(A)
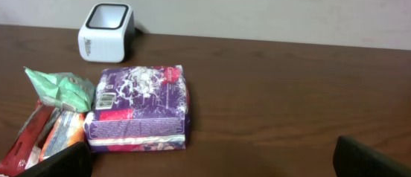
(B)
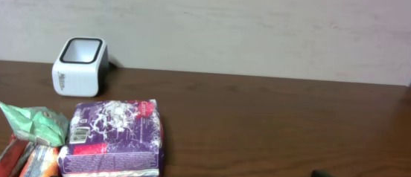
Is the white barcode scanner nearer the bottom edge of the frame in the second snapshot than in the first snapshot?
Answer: yes
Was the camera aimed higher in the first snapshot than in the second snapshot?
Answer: no
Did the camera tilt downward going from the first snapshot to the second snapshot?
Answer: no
